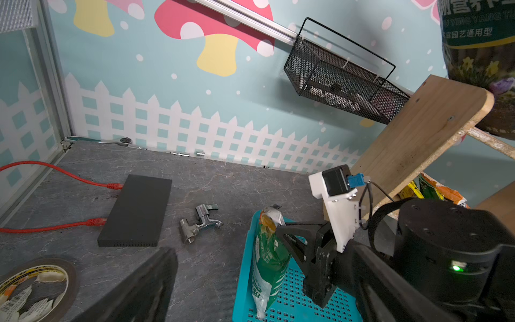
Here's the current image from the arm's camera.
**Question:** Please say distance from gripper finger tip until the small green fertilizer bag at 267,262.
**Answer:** roughly 0.222 m

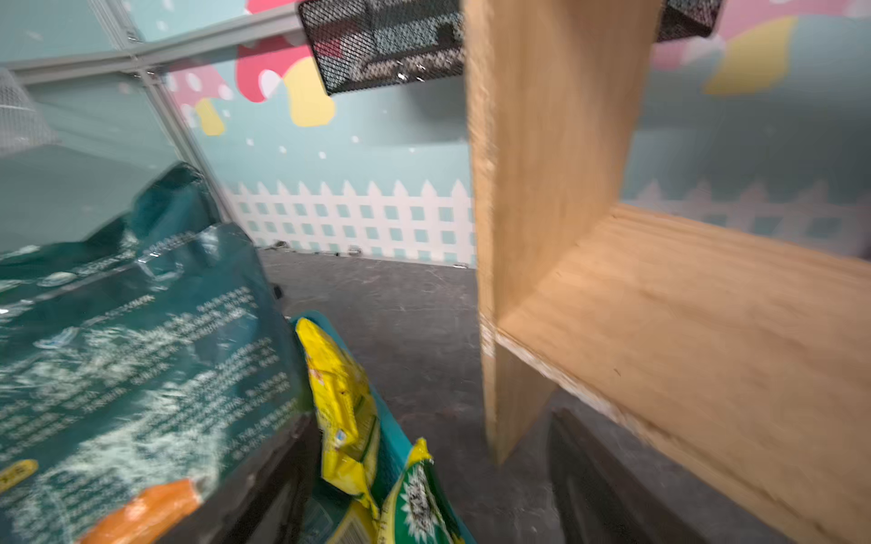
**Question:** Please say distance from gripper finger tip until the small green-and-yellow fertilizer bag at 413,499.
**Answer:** roughly 0.135 m

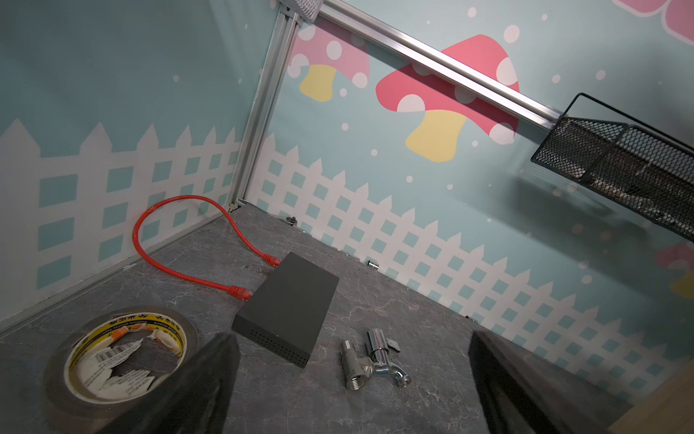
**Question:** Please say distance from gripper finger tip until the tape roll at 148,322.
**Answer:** roughly 0.261 m

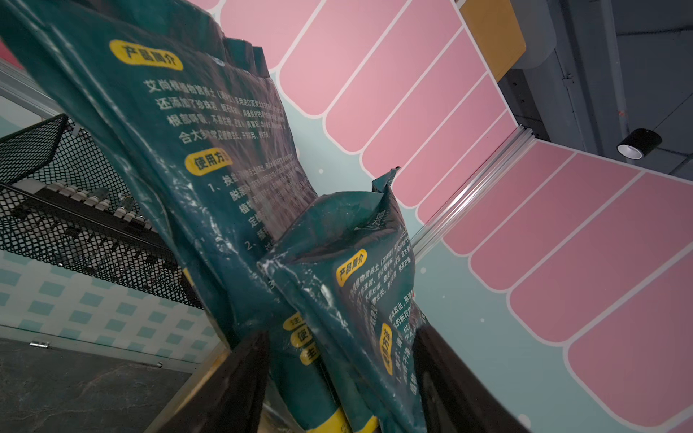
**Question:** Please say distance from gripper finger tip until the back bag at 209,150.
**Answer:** roughly 0.104 m

